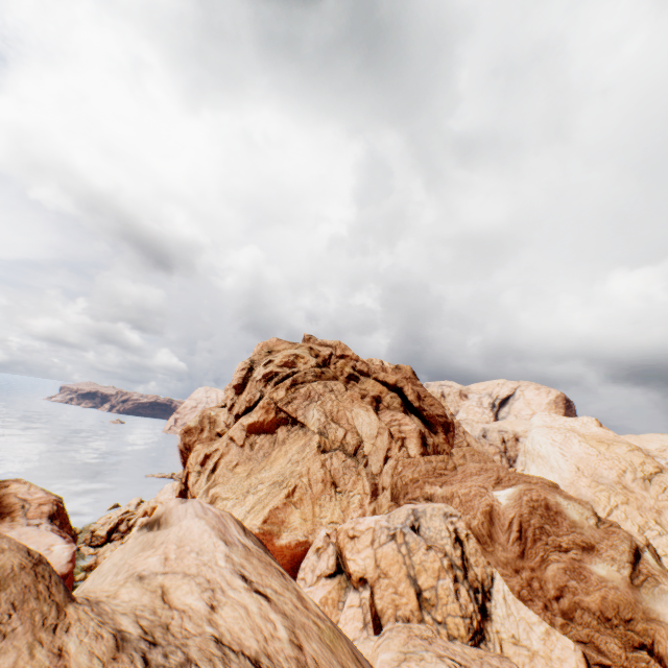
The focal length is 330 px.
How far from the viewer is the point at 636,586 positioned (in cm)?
2067

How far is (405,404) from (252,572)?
1748 inches

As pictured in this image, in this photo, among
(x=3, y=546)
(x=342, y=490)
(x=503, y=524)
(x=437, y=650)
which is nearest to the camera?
(x=3, y=546)

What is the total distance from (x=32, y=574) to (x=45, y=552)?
41.3 m

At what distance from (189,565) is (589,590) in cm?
2819

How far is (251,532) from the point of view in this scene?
4.17 meters

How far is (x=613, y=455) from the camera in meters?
29.9

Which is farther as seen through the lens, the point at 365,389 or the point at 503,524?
the point at 365,389

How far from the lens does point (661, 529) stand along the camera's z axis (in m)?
25.6

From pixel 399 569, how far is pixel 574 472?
20.2 metres

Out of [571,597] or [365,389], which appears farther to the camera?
[365,389]

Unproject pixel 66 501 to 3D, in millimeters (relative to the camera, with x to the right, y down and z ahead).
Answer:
(-58714, 36739, 73250)

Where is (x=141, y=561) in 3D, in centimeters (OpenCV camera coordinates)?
(-182, 215, 316)

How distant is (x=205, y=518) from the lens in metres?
3.87

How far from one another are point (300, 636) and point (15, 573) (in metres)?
2.07

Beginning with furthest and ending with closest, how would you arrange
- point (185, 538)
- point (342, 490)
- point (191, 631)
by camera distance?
point (342, 490) → point (185, 538) → point (191, 631)

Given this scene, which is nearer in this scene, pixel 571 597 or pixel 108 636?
pixel 108 636

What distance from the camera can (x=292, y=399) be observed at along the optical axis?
37.4 m

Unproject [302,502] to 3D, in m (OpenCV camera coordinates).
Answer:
(-2.84, 15.05, 29.81)

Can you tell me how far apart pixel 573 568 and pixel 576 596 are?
4.84 feet

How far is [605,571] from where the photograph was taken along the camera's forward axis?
838 inches

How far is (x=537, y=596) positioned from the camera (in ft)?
70.4

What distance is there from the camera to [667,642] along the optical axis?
1909cm
